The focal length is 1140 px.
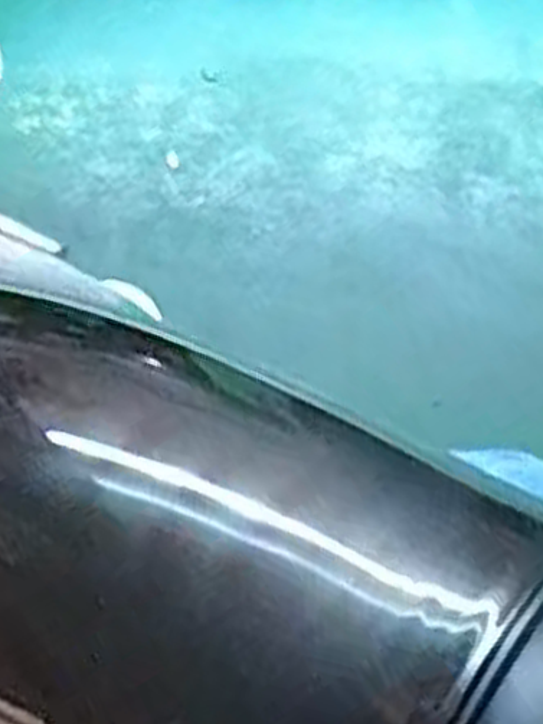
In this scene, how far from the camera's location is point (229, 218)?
602mm

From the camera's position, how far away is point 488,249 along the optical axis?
59.7 cm

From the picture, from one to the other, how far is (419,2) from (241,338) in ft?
0.776

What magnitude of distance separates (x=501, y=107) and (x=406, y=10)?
0.281ft

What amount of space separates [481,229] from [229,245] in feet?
0.439

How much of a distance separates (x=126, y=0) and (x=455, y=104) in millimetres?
203

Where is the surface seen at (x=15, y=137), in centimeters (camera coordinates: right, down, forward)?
(-13.9, -12.2, 61.3)

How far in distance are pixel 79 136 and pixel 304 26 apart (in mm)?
145

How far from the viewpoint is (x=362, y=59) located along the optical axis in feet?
2.086

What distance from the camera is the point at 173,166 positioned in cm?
60.8

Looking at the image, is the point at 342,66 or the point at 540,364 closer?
the point at 540,364

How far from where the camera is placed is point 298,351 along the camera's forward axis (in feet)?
1.915

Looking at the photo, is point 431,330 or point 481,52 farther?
point 481,52

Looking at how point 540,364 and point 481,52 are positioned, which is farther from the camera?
point 481,52

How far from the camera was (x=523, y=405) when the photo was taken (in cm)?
56.9

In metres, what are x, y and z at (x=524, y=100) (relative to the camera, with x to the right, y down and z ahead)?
(0.144, -0.147, 0.629)

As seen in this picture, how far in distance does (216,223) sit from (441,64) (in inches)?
6.43

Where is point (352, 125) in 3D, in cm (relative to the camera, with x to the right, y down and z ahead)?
(4.5, -13.0, 61.9)

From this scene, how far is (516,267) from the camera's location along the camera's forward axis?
1.954ft

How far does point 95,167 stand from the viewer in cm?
60.9

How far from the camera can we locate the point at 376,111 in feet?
2.041
